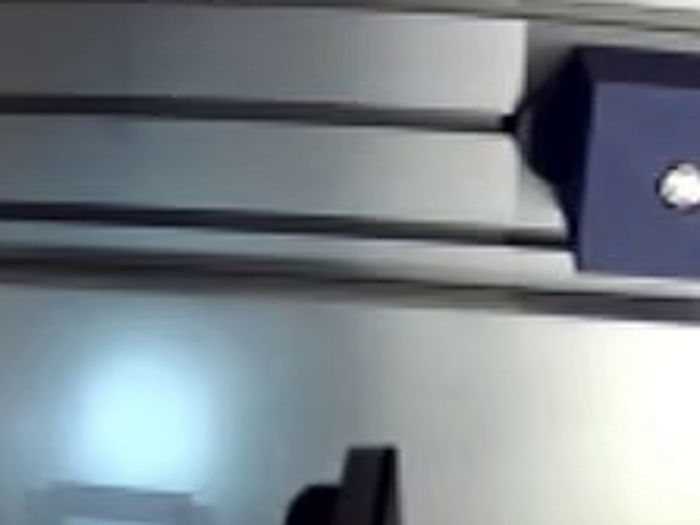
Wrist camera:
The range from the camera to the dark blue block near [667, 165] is 43.0 centimeters.
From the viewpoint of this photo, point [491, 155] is 50.7 centimeters away.
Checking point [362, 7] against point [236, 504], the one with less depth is point [362, 7].
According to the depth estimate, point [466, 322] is 52.5 centimeters from the camera.
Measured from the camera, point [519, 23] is 48.5 centimeters away.
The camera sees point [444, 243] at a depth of 52.6 centimeters.
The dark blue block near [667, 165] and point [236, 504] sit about 26.7 centimeters from each other.
